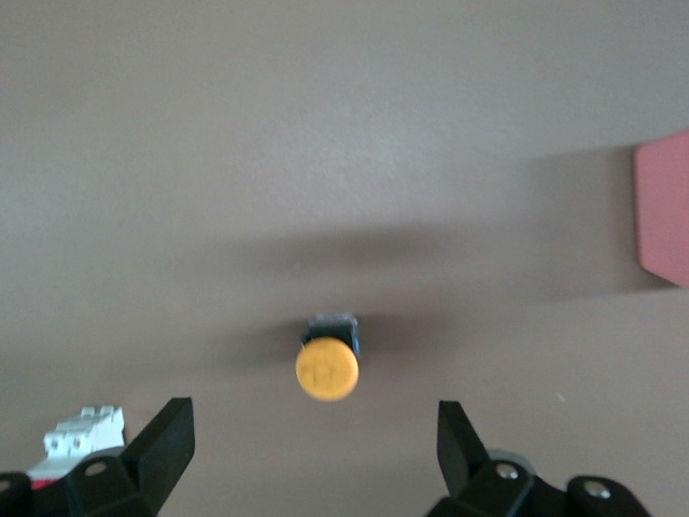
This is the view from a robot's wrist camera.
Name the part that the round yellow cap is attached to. A small dark block
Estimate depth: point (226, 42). 31.0 centimeters
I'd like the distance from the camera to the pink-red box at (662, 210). 28.3 centimeters
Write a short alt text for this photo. A robot gripper's black fingers reach over a plain grey surface holding a few small parts and a pink object.
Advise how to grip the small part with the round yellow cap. Gently, by its sides
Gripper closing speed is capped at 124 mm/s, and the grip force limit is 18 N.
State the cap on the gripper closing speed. 124 mm/s
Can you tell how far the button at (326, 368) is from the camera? 26.1 centimeters
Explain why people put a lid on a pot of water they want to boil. The lid keeps heat in, so the water boils sooner.
